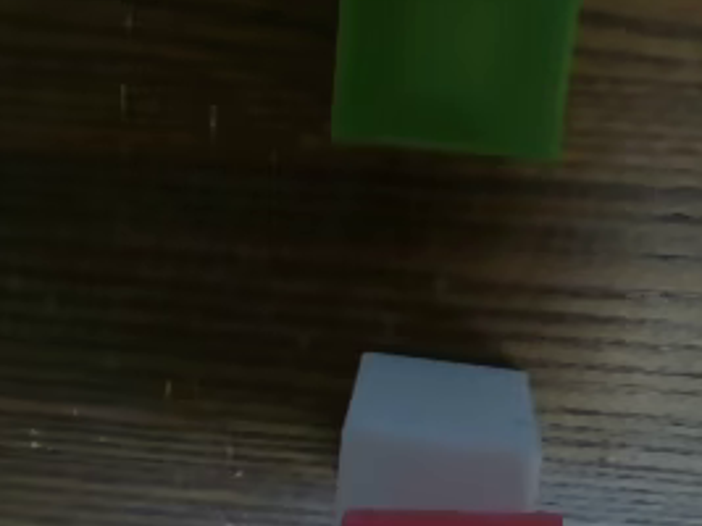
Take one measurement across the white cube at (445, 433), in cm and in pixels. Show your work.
True span ≈ 2.6 cm
Edge pixels: (343, 433), (537, 433)
Span in the image = 537 - 343 = 194 px
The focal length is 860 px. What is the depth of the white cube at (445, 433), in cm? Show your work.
Depth = focal length * true span / span in the image = 860 * 2.6 / 194 = 11.5 cm
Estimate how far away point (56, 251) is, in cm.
12.8
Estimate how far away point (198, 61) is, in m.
0.12
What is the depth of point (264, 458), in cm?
13.9
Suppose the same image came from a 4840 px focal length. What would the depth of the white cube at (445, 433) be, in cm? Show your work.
Depth = focal length * true span / span in the image = 4840 * 2.6 / 194 = 64.9 cm
